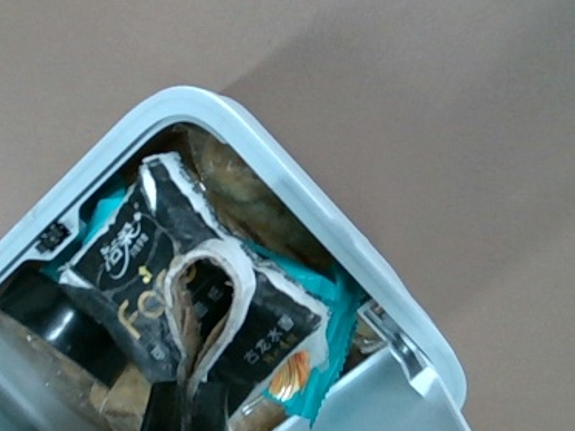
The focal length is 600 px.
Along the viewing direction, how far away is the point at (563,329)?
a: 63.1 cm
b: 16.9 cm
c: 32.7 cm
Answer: c: 32.7 cm
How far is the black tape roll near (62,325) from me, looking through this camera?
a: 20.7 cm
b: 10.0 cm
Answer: a: 20.7 cm
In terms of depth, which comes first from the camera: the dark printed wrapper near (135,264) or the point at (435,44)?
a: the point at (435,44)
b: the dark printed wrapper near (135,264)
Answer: b: the dark printed wrapper near (135,264)
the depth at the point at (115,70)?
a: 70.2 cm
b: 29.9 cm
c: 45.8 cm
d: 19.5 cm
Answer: b: 29.9 cm
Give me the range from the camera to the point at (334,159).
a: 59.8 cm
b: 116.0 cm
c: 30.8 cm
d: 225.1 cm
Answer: c: 30.8 cm
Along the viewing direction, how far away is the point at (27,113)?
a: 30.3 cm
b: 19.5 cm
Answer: a: 30.3 cm
